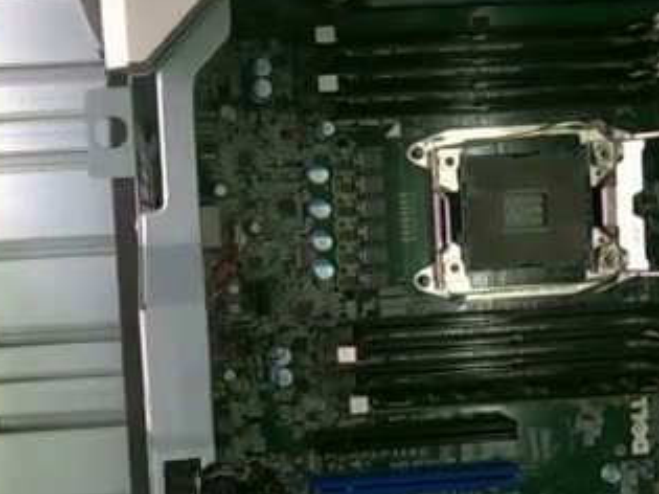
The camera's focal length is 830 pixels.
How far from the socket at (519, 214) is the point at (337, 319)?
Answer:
~9.2 centimeters
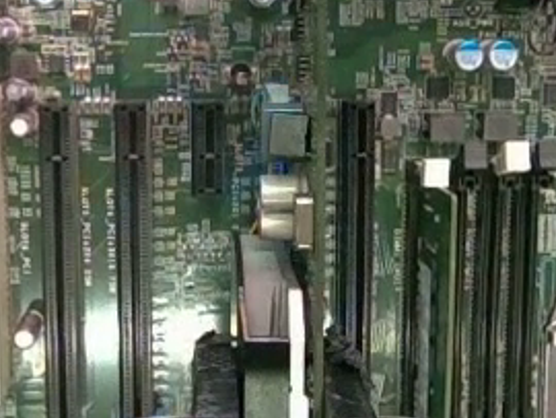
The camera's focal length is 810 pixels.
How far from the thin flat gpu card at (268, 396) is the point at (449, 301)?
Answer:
~11.2 centimeters
